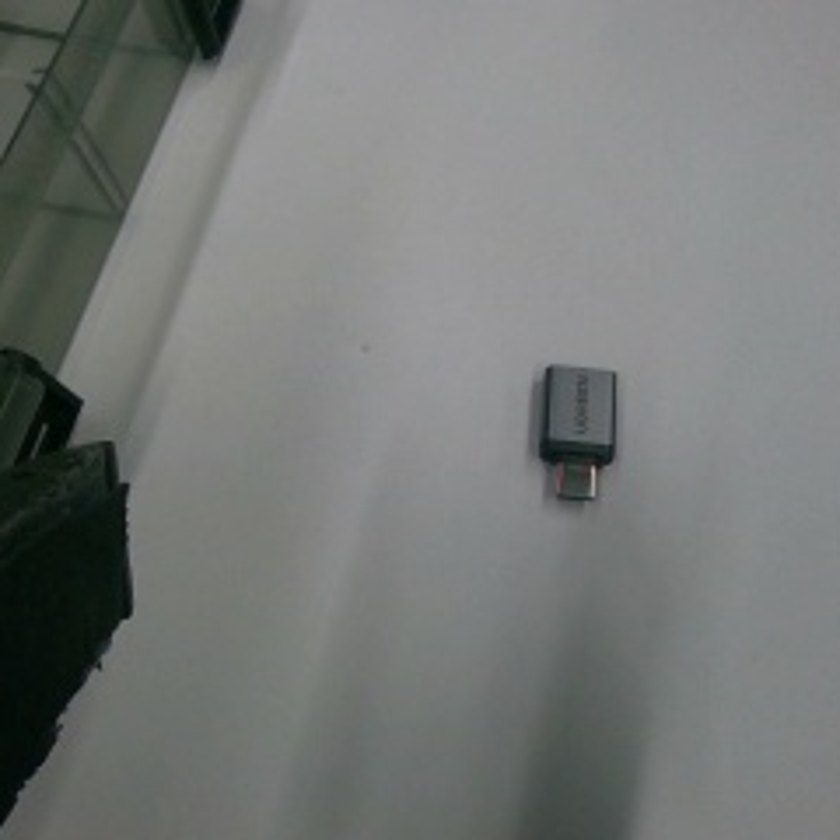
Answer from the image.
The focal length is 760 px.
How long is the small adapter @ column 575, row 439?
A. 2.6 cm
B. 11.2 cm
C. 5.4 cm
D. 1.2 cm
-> A
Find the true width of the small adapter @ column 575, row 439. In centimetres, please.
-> 1.4 cm
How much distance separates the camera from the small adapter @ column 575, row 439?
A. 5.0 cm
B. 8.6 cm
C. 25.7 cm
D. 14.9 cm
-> D
